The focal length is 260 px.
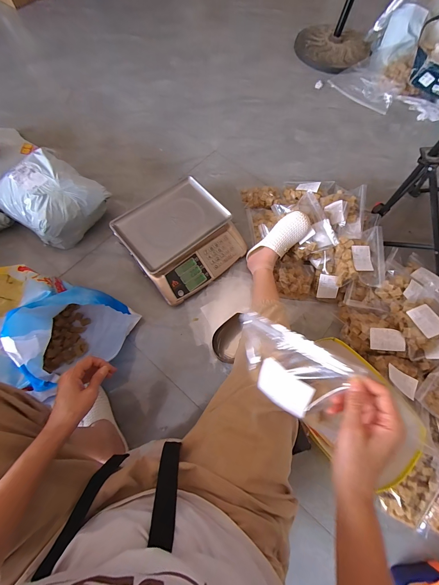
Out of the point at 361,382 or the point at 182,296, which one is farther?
the point at 182,296

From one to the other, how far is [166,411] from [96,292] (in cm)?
39.0

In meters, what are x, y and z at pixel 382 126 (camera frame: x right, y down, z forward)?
(0.786, -0.800, 1.254)

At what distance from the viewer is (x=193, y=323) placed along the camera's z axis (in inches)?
32.46

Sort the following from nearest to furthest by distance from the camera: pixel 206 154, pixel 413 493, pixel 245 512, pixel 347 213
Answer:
1. pixel 245 512
2. pixel 413 493
3. pixel 347 213
4. pixel 206 154

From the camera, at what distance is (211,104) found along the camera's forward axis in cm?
113.6

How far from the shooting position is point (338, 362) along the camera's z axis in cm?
35.2

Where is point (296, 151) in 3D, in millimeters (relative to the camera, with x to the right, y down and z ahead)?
(328, -603, 1111)

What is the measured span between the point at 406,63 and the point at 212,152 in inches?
40.68

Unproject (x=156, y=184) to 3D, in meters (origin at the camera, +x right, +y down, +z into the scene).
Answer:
(-0.246, -0.420, 1.007)

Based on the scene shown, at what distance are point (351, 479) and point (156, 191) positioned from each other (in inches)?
39.89

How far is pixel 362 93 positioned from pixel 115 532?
5.584 ft

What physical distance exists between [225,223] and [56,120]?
2.812ft

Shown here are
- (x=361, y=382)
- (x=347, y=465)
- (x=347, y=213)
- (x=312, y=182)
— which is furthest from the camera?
(x=312, y=182)

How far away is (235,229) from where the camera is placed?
88.3 cm

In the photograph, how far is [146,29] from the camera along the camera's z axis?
4.401 ft

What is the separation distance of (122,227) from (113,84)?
0.850m

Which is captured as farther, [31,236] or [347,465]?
[31,236]

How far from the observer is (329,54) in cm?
125.7

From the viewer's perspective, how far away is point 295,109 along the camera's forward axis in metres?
1.175

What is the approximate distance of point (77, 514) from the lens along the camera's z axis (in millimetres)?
381

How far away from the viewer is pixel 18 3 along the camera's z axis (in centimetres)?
125.3

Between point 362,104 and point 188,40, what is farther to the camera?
point 188,40
